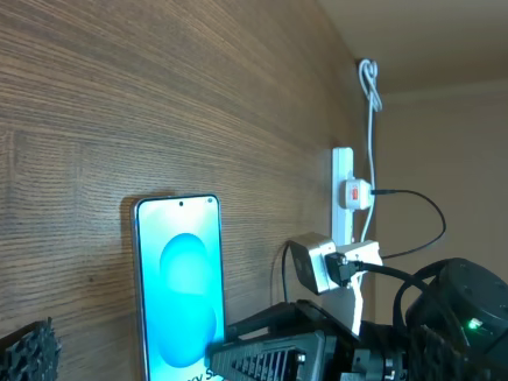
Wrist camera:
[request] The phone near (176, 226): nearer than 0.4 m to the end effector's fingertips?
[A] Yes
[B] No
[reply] A
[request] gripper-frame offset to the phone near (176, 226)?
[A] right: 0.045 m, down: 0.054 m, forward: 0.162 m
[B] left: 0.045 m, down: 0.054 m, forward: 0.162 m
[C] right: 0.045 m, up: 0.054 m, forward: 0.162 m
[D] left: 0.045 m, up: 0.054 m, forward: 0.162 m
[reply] B
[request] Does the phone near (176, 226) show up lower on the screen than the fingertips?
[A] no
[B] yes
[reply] A
